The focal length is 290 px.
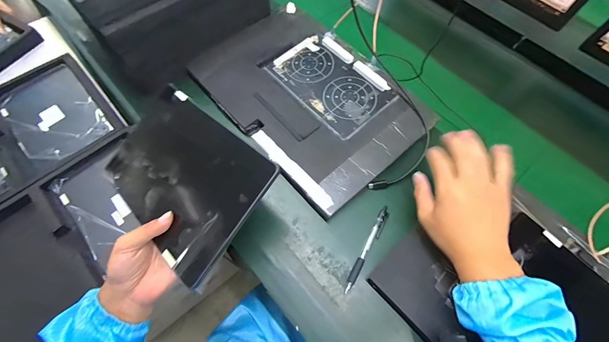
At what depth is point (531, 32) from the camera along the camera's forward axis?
0.594 m

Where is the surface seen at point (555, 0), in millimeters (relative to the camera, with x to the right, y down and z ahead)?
(459, -312, 526)

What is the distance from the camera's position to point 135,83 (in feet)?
1.581

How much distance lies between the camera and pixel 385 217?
1.425ft

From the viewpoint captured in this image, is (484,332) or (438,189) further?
(438,189)

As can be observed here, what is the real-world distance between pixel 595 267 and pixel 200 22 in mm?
683

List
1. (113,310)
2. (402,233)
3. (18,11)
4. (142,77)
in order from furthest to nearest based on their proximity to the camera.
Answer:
(18,11) > (142,77) > (402,233) > (113,310)

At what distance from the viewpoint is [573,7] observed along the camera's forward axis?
1.702ft

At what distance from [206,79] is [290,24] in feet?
0.672

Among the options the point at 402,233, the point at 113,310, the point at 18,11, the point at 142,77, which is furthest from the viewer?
the point at 18,11

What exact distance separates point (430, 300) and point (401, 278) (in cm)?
4.3

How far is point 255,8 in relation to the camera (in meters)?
0.536

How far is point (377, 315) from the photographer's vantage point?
1.276ft

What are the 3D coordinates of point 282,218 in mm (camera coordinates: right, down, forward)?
(-33, 72, 435)

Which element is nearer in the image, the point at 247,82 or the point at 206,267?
the point at 206,267

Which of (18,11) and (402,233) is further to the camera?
(18,11)

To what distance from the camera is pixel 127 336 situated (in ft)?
1.127

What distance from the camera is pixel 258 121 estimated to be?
48.7 cm

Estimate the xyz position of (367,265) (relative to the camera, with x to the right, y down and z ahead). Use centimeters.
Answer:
(9.0, 13.5, 41.1)

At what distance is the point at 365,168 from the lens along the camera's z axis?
17.54 inches

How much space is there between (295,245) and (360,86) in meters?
0.293

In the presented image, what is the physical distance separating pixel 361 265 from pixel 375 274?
2.3cm

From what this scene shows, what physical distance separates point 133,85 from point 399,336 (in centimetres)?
55.7
